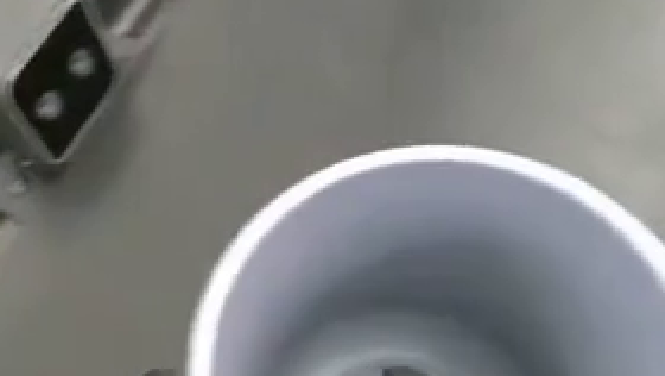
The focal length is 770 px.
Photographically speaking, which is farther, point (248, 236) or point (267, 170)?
point (267, 170)

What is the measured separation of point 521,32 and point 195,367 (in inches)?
7.87

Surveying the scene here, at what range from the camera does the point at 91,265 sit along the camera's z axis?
247 millimetres

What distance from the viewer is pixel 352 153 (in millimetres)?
266

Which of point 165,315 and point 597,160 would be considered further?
point 597,160

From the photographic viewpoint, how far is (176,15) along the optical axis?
11.63 inches

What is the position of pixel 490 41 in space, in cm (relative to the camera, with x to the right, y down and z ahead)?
(5.3, -5.0, 28.6)

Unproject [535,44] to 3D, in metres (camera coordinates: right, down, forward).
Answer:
(0.067, -0.048, 0.285)

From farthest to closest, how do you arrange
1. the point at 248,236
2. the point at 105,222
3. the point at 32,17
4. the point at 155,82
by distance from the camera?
the point at 155,82
the point at 105,222
the point at 32,17
the point at 248,236

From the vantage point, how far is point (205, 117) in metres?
0.27

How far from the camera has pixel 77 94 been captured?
252mm

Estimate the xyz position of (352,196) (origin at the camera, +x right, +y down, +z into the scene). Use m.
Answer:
(0.003, 0.002, 0.158)

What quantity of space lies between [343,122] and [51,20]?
0.10 metres

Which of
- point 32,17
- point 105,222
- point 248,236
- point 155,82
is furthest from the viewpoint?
point 155,82

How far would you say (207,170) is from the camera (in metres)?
0.26

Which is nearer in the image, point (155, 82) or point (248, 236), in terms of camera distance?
point (248, 236)

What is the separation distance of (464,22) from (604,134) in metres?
0.06

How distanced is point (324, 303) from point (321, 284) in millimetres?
11

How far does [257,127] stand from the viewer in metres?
0.27

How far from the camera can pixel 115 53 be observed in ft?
0.89

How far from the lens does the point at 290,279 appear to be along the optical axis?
0.17 meters

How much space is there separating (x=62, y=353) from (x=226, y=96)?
0.352ft

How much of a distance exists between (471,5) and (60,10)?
0.14m
